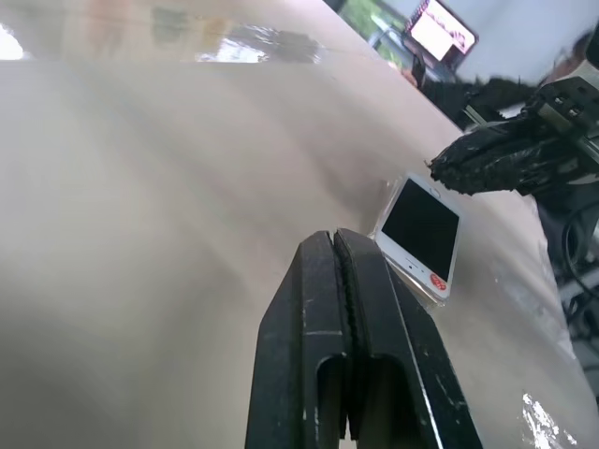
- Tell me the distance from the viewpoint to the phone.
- about 24.3 centimetres
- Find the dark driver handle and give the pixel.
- This image doesn't seem to have a dark driver handle in it.
